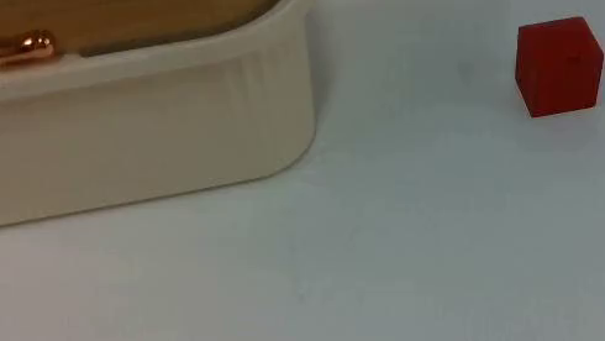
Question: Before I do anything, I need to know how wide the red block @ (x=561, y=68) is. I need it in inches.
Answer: 2.8

